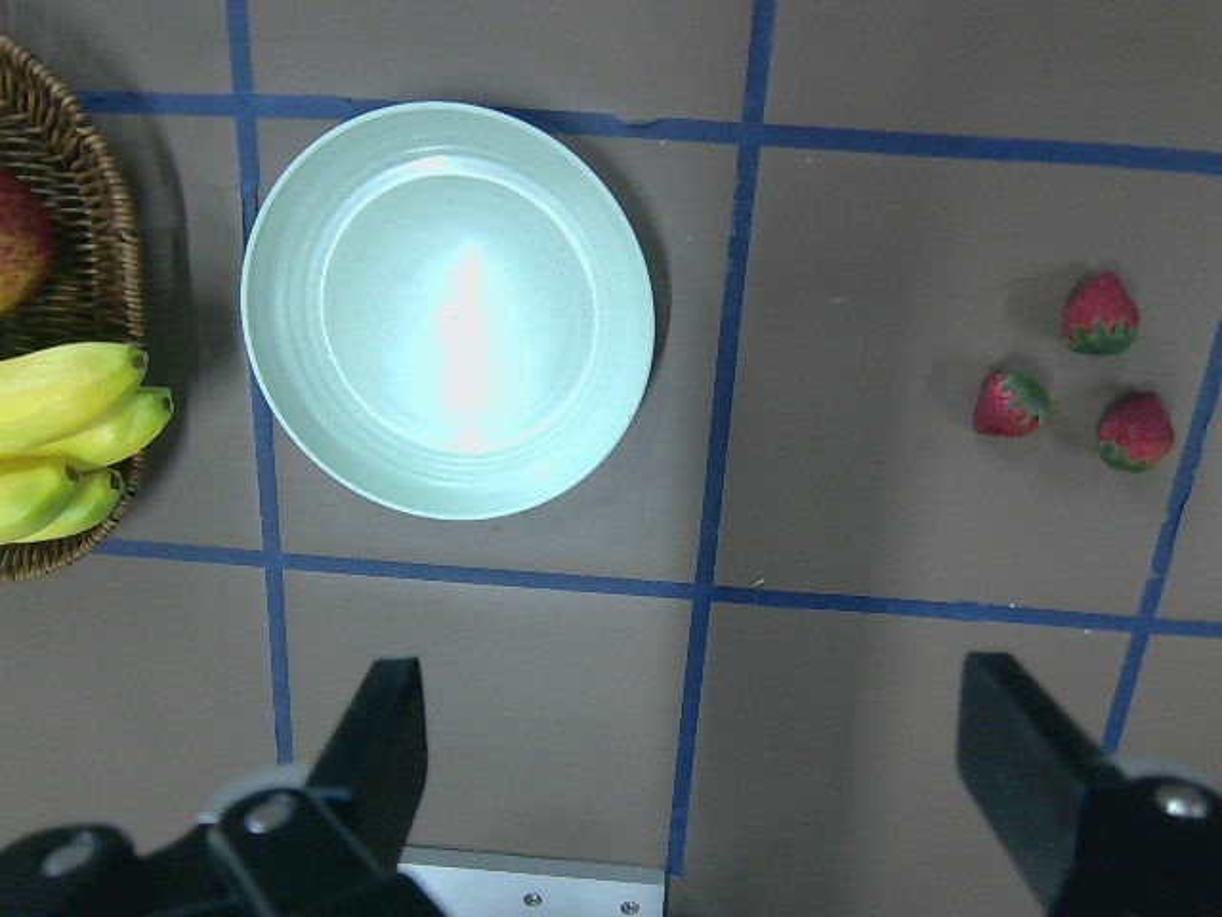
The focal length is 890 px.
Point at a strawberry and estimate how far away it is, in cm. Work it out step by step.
Location: (1100, 316)
Edge pixels: (1084, 287), (1116, 352)
Size in the image = √((1116 − 1084)² + (352 − 287)²) = 72 px
Physical size ≈ 3.3 cm
Depth = focal length × physical size / size in the image = 890 × 3.3 / 72 = 40.8 cm
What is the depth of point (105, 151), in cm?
39.0
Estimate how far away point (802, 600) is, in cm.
48.4
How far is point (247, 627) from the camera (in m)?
0.504
